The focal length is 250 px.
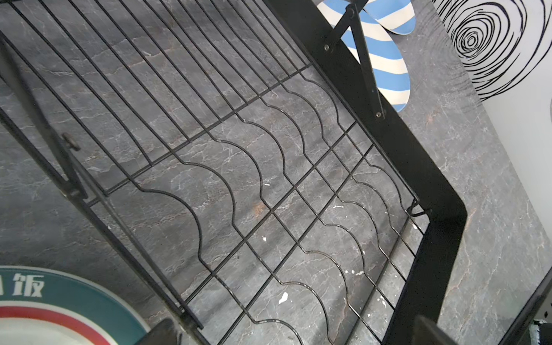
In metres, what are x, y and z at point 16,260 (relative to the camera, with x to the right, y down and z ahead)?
(-0.166, 0.053, 0.176)

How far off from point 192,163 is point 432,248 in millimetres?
280

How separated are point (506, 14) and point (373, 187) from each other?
60.5 centimetres

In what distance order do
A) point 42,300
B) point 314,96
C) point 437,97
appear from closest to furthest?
point 42,300, point 314,96, point 437,97

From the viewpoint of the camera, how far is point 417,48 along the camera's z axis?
52.0cm

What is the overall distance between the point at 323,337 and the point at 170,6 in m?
0.351

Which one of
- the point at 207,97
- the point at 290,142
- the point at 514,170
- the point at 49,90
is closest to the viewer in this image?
the point at 49,90

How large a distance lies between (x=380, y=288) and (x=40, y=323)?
288 mm

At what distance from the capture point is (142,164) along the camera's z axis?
221 mm

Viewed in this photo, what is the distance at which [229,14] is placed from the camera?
31.8 cm

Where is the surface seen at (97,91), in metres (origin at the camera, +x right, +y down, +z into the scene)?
(-0.146, -0.062, 0.225)

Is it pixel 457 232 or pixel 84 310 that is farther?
pixel 457 232

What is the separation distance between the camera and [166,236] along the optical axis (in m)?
0.211

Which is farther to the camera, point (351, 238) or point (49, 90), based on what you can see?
point (351, 238)

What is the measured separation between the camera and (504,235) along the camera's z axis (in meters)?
0.431

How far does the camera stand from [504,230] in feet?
1.427

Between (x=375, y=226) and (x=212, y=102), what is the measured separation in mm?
224

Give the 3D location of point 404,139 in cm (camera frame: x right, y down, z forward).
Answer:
(15.5, -3.7, 29.5)

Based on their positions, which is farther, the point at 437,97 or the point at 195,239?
the point at 437,97

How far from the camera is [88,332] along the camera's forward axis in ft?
0.550

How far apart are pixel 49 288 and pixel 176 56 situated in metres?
0.204

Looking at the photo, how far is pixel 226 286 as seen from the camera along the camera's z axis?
20.4cm

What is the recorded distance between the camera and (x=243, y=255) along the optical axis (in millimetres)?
229
